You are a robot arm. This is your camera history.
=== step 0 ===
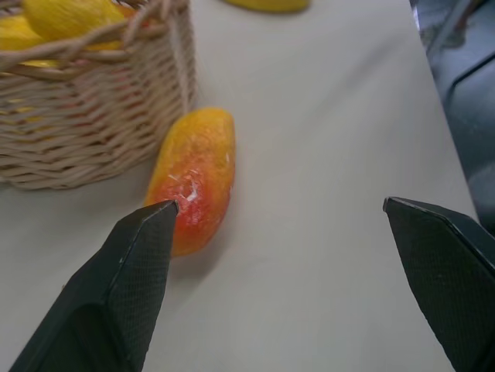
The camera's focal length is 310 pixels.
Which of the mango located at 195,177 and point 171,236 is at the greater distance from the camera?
The mango located at 195,177.
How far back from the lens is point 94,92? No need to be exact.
6 inches.
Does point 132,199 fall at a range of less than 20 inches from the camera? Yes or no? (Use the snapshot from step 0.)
Yes.
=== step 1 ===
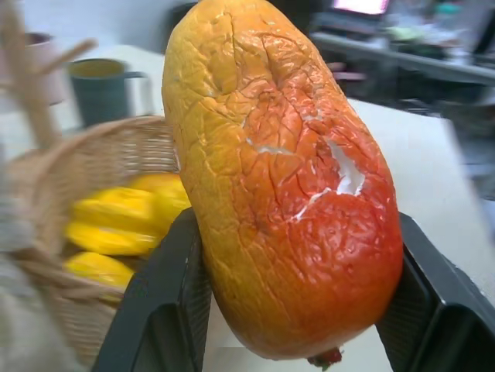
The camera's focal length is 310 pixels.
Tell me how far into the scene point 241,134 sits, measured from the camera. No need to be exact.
3 inches.
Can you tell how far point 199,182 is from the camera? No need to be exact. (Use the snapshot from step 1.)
3 inches.
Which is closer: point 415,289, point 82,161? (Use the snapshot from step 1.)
Point 415,289.
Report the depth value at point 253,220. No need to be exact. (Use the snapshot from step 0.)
8 inches.
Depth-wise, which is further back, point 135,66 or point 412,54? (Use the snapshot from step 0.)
Point 412,54.
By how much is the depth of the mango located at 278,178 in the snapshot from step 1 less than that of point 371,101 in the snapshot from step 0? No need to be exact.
8 inches.
